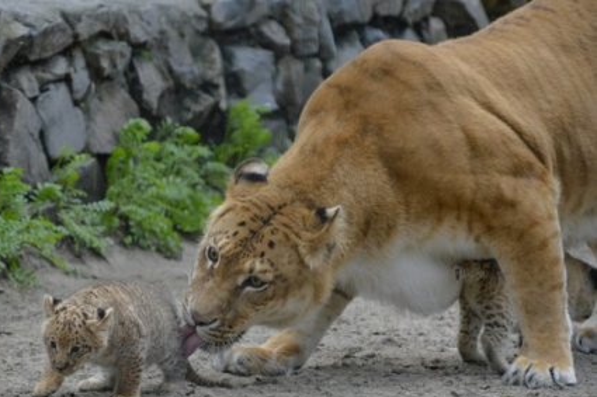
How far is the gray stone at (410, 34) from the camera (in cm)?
1585.2
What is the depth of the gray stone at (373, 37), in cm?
1540.6
